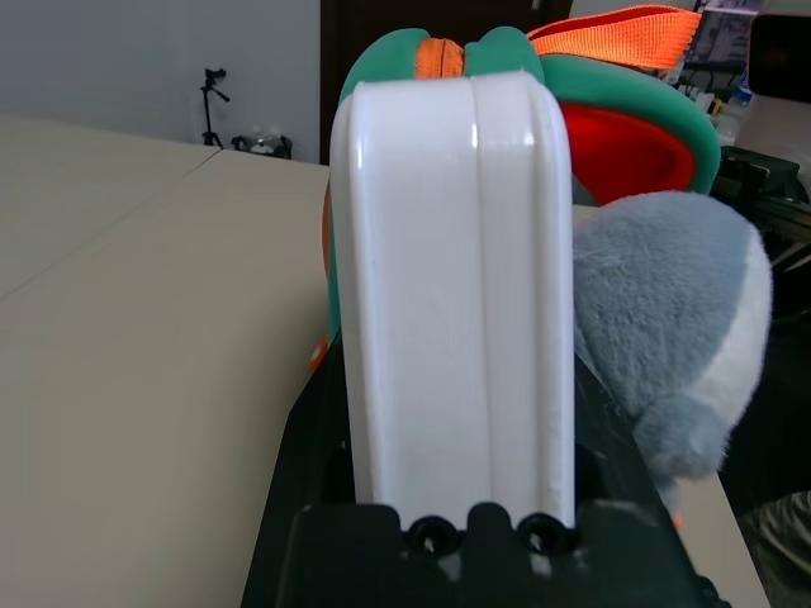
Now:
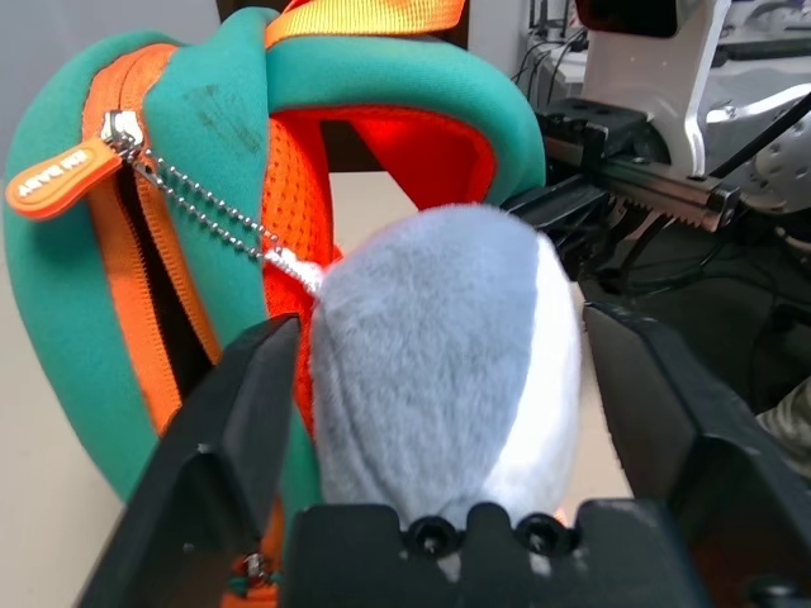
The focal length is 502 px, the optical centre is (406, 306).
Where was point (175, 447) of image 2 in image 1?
on the gripper
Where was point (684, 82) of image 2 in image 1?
out of view
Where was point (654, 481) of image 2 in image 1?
on the gripper
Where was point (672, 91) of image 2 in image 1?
out of view
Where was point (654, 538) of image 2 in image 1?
on the gripper
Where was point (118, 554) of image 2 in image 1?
on the gripper
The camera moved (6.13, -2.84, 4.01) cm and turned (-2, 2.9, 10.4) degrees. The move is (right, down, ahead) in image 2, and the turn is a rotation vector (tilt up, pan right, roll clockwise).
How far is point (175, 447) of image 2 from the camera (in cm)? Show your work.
In image 1: it moves with the camera, so can't triangulate
Depth by eye ≈ 7.6 cm
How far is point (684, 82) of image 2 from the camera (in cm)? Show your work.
In image 1: out of view, so can't triangulate
Depth by eye ≈ 19.2 cm
